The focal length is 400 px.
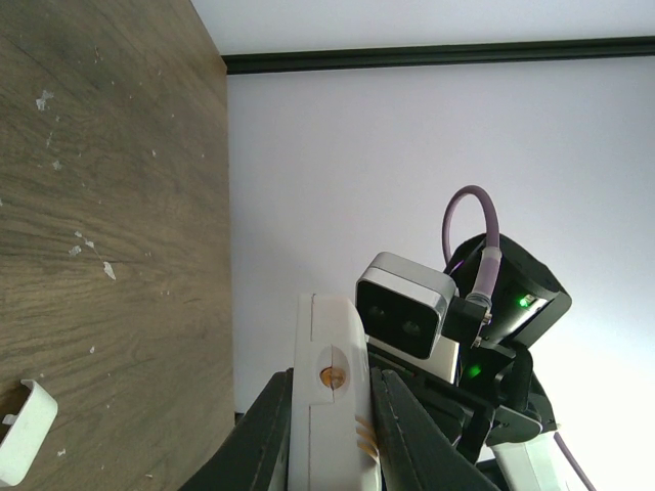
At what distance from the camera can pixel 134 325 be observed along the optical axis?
16.02 inches

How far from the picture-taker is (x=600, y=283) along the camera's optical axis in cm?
80.9

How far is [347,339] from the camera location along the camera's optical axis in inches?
3.52

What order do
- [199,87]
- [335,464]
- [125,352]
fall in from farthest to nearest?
1. [199,87]
2. [125,352]
3. [335,464]

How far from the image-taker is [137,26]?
44.2 cm

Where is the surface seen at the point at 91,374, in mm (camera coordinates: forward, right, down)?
(333, -201, 106)

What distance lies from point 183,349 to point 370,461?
50.6 centimetres

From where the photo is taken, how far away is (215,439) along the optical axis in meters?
0.642

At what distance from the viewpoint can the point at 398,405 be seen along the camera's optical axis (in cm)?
7.6

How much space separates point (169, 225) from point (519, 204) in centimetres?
67.5

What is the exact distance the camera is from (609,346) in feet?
2.622

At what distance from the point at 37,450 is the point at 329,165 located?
67.5 cm

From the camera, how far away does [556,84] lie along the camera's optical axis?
83.9cm

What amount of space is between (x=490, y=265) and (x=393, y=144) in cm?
66.4

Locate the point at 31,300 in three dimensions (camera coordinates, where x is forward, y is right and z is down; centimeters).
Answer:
(27.0, -20.5, 3.5)

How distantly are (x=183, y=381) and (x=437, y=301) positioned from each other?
0.447m

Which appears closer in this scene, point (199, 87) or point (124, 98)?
point (124, 98)

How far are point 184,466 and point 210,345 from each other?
180 mm

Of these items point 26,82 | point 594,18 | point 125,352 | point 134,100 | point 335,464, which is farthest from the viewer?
point 594,18

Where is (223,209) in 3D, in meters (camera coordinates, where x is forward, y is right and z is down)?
(0.743, -0.200, -0.074)

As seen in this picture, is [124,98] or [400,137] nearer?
[124,98]

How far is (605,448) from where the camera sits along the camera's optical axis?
0.788 meters

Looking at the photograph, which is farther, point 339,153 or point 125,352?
point 339,153
